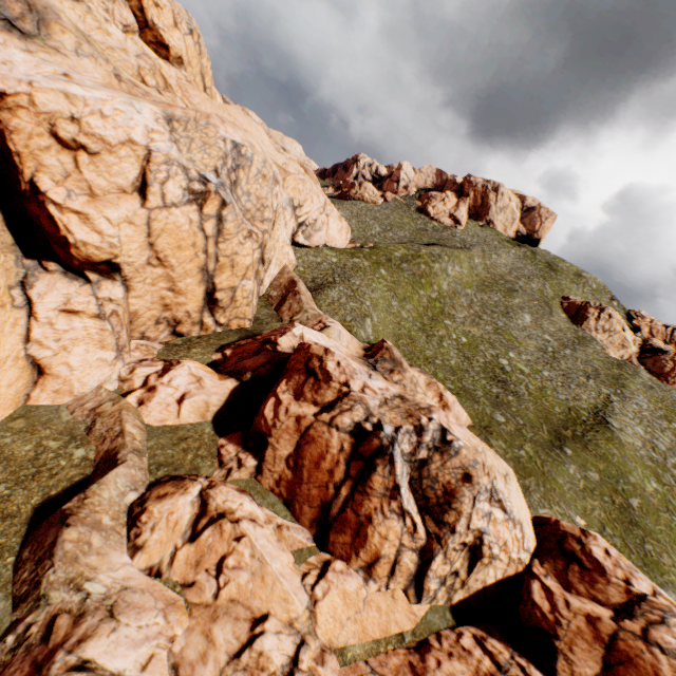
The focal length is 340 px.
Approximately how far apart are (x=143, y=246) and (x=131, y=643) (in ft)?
61.9

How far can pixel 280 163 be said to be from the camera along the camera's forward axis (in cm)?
4100

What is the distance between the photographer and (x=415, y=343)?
40.9 metres

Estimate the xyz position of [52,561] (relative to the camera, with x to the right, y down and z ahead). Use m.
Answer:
(-9.89, 7.73, 11.70)

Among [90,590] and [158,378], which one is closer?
[90,590]

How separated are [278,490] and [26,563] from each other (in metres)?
9.93

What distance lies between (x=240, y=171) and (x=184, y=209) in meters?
6.34

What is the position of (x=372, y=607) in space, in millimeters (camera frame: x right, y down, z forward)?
(1500, 11789, 14766)

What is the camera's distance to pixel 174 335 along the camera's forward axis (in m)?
26.3

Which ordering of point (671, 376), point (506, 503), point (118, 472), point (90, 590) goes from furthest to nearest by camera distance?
point (671, 376) → point (506, 503) → point (118, 472) → point (90, 590)

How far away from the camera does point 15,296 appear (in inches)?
702

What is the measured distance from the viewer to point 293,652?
12.1 metres

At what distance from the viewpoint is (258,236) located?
2761 cm

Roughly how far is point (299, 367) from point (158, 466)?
933cm

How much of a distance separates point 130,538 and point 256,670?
679 cm

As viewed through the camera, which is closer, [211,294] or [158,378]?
[158,378]

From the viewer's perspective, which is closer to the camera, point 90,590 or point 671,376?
point 90,590

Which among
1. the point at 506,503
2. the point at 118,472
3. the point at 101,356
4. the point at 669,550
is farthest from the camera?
the point at 669,550

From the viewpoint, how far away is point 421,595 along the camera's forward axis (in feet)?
51.5

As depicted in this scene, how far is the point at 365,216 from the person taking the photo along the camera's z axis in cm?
7588

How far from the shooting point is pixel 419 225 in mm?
79875

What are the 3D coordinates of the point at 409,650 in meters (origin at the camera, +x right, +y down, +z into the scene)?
(2.98, 13.05, 14.13)

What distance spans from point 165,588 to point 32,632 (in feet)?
12.4
